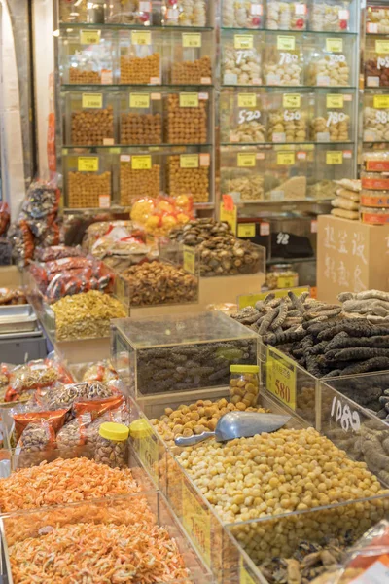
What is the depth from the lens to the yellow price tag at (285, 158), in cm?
603.5
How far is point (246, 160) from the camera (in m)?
5.883
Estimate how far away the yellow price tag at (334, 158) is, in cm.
613.3
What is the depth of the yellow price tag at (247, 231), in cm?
590.2
